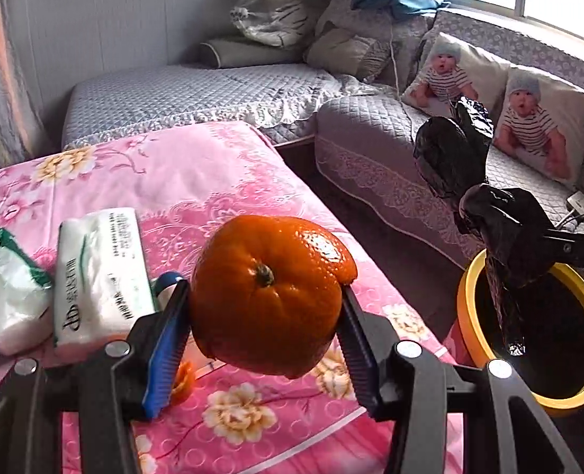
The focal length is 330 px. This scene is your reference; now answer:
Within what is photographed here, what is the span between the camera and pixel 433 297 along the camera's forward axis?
3.207ft

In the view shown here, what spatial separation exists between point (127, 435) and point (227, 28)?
2126mm

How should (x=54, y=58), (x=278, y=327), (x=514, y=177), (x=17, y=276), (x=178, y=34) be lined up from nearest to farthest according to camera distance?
1. (x=278, y=327)
2. (x=17, y=276)
3. (x=514, y=177)
4. (x=54, y=58)
5. (x=178, y=34)

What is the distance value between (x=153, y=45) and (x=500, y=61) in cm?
178.1

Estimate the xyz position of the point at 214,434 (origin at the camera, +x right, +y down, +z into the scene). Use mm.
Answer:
(-51, 143, 196)

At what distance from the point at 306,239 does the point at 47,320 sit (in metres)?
0.26

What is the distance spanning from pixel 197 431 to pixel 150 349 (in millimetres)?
169

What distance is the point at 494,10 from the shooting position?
1.24 metres

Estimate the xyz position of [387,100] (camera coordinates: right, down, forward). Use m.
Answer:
(0.407, -0.556, 1.232)

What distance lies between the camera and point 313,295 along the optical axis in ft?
0.32

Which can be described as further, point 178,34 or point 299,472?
point 178,34

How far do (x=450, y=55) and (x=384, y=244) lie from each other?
833 millimetres

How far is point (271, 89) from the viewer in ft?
4.01

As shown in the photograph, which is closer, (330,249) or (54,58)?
(330,249)

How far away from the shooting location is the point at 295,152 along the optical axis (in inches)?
49.18

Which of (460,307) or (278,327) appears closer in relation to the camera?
(278,327)

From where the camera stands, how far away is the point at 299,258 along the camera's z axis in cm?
10.0

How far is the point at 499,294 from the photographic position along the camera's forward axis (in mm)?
184

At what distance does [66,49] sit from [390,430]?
1.98 m

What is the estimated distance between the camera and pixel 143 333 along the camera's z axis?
0.269 ft

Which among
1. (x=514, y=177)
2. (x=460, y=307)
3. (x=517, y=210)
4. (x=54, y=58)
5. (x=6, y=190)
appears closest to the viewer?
(x=517, y=210)

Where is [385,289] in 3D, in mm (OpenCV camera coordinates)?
(94, 54, 318)

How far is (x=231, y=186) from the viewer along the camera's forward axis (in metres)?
0.42
